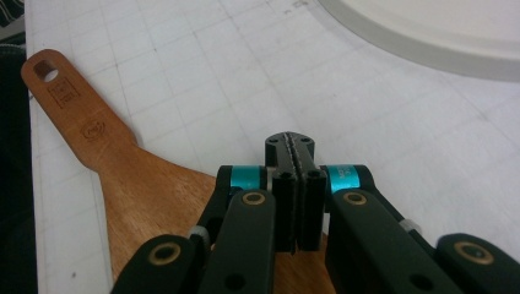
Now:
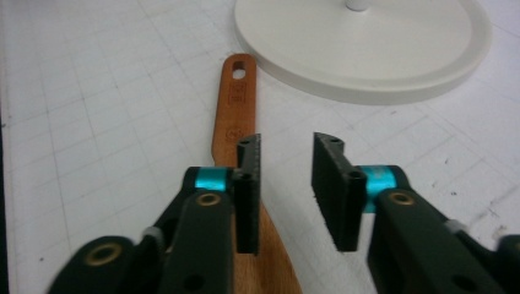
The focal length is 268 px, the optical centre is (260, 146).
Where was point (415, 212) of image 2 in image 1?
on the gripper
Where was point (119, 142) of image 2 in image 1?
[160, 125]
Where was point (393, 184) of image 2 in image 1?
on the gripper
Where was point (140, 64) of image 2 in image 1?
[183, 19]
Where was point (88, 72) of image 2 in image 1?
[122, 31]
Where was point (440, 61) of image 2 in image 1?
out of view
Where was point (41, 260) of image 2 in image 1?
[73, 276]
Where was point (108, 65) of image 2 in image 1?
[145, 21]
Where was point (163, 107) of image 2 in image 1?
[213, 78]
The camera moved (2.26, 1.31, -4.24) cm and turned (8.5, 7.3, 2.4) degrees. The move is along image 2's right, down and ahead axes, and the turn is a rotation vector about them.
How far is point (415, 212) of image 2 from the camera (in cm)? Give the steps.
Same point in image 1: it moves with the camera, so can't triangulate
Estimated depth ≈ 6.1 cm
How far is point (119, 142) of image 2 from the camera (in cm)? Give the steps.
Same point in image 1: (160, 125)
Lens distortion: small
Corrected for the turn = (160, 125) rotated by (-8.5, -7.3, -2.4) degrees = (119, 170)
Shift in y = 170 - 142 = 28 px
Pixels from centre = 170 - 146 = 24 px
Depth = (focal length × move down - pixels from centre × move ahead) / shift = (268 × 1.31 - 24 × (-4.24)) / 28 = (351.08 - (-101.76)) / 28 = 452.84 / 28 = 16.2 cm
